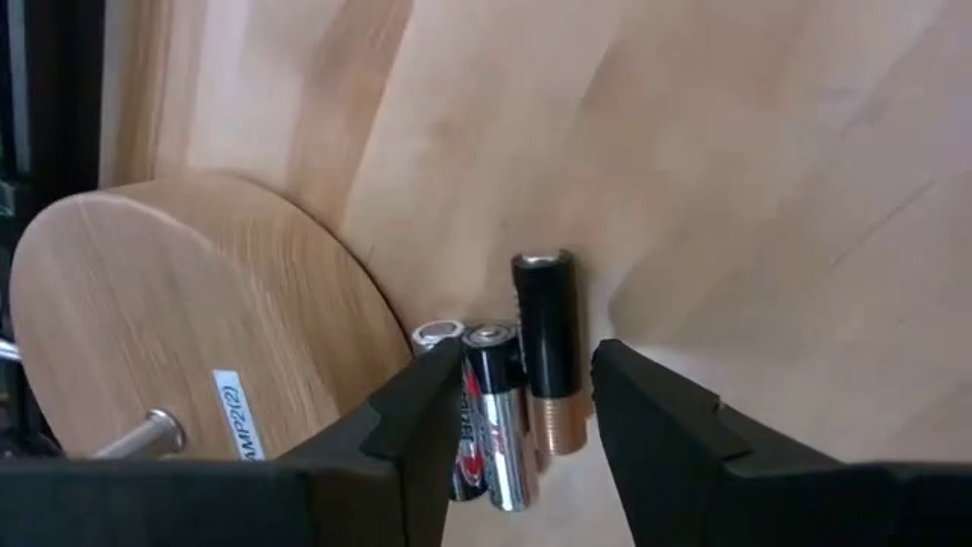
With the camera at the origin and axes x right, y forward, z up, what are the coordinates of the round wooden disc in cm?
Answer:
-7.7, 12.4, -0.1
